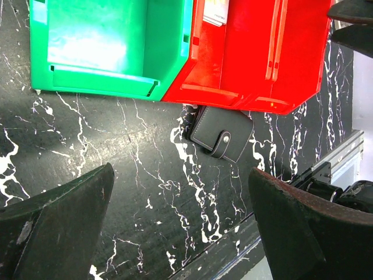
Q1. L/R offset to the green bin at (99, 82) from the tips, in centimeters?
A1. To be in line with the green bin at (99, 82), the fingertips should slide 7.2 centimeters left.

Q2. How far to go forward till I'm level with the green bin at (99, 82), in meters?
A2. To be level with the green bin at (99, 82), the gripper must still advance 0.089 meters.

